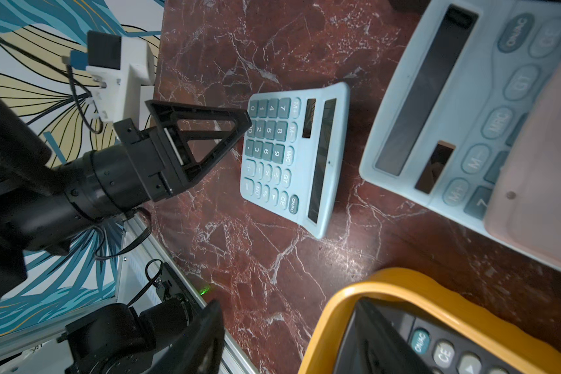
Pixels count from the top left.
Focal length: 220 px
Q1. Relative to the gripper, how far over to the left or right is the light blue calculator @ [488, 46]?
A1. 11.8 cm to the right.

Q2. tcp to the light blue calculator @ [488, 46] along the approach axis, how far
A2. Looks like 8.9 cm.

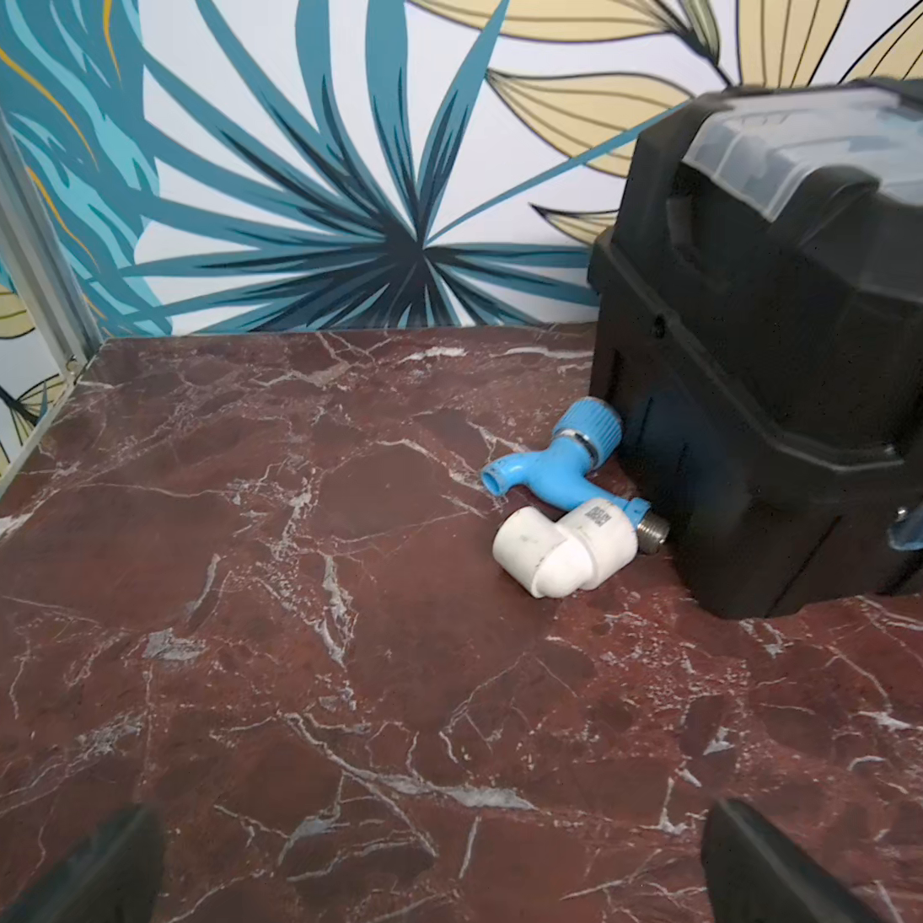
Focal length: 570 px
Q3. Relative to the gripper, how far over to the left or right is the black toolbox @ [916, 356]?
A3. 15.3 cm to the right.

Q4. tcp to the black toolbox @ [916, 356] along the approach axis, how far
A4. Looks like 11.6 cm.

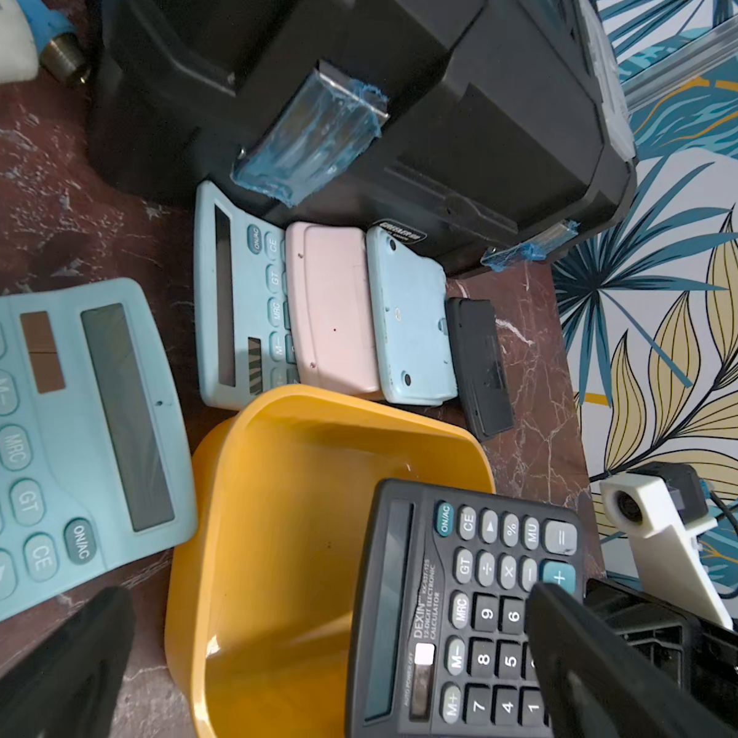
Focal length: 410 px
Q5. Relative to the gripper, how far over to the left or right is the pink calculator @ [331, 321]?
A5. 0.2 cm to the right.

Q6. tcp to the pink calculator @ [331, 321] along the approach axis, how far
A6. Looks like 20.5 cm.

